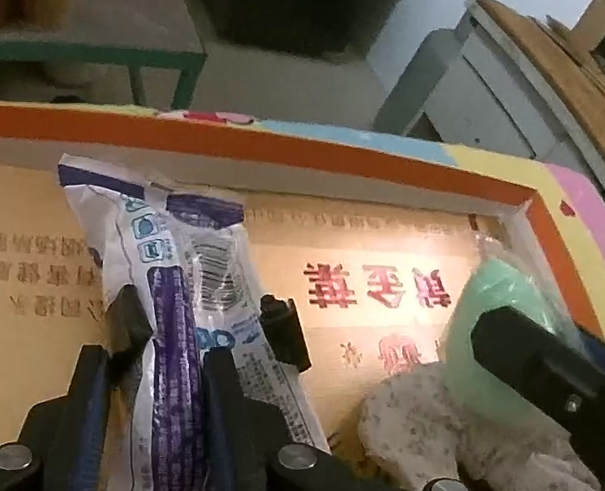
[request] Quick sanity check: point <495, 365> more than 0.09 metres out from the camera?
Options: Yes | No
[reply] Yes
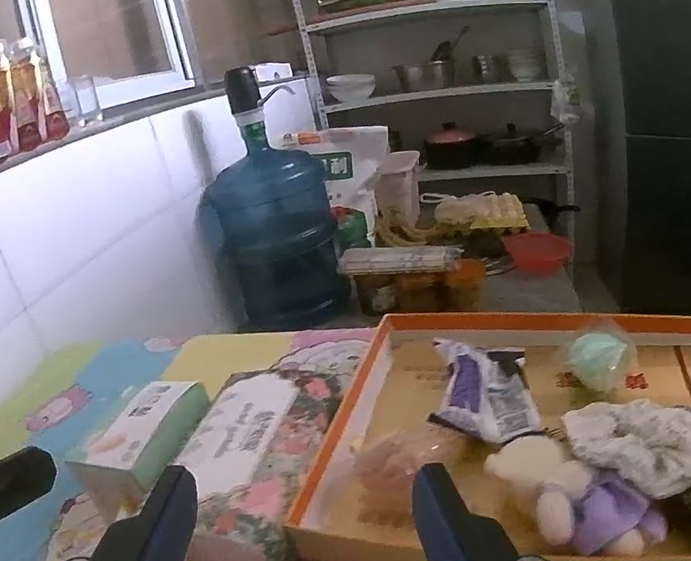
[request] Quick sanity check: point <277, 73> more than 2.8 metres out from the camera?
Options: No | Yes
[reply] No
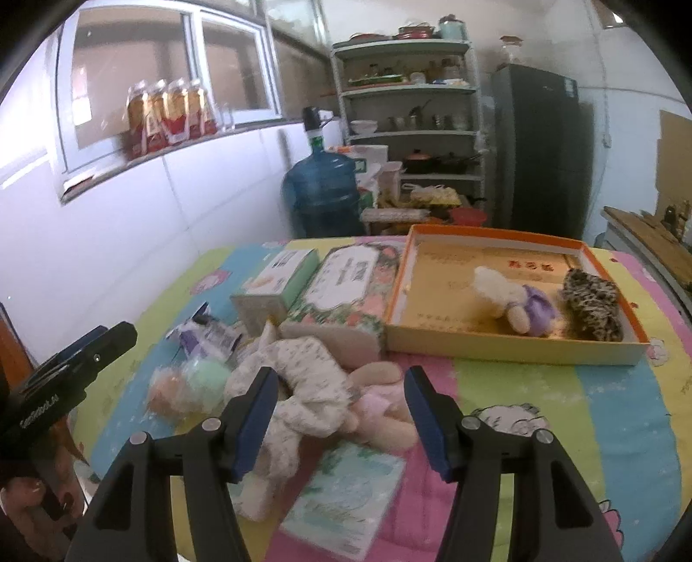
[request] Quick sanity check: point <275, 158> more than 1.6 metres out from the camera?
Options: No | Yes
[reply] No
